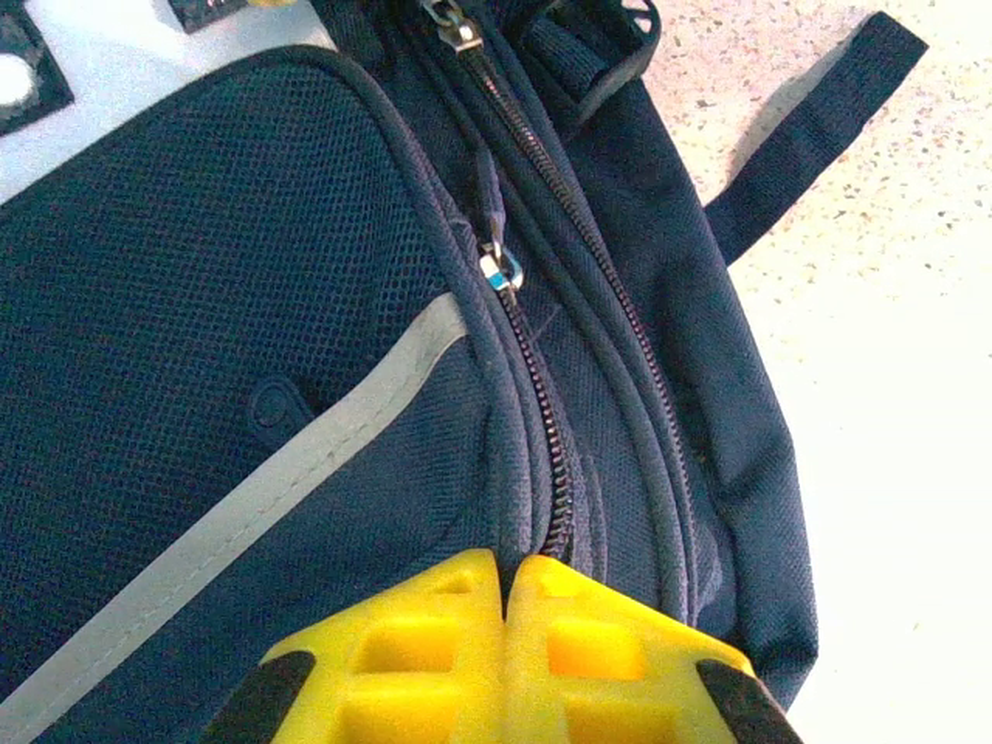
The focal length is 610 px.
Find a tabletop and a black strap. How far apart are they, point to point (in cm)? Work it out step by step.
Tabletop: pixel (899, 388), depth: about 22.3 cm
Black strap: pixel (806, 140), depth: about 23.3 cm
Difference across the image: about 10.1 cm
Depth difference = 23.3 - 22.3 = 1.0 cm
Straight-line distance = sqrt(difference across the image^2 + depth difference^2) = sqrt(10.1^2 + 1.0^2) = 10.1 cm
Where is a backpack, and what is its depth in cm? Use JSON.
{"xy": [233, 309], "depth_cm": 13.7}
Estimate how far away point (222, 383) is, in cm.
13.5
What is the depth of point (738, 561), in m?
0.21
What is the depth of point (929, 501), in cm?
21.6
